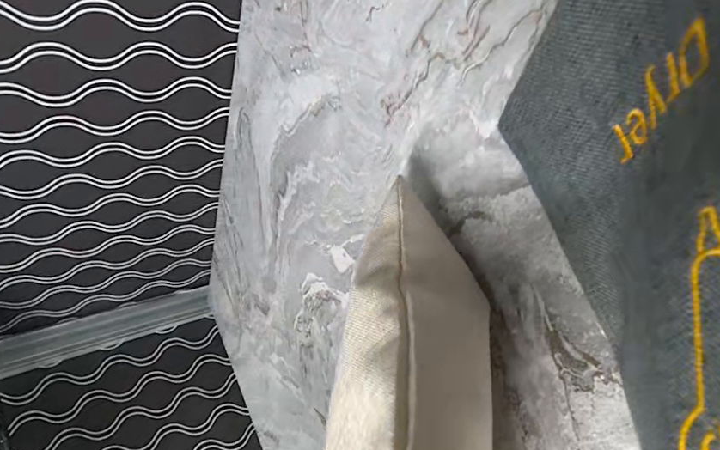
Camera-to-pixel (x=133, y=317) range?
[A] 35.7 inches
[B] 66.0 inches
A
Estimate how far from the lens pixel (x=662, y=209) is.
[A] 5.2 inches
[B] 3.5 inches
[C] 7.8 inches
A
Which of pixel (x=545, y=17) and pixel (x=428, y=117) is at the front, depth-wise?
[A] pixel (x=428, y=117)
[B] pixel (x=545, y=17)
B
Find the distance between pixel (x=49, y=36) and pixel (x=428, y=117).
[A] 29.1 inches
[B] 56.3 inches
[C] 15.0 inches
C
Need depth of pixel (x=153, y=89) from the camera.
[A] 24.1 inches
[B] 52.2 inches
A
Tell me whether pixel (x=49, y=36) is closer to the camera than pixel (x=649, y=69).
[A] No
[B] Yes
A
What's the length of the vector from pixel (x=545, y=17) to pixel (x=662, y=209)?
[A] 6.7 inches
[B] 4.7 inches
B
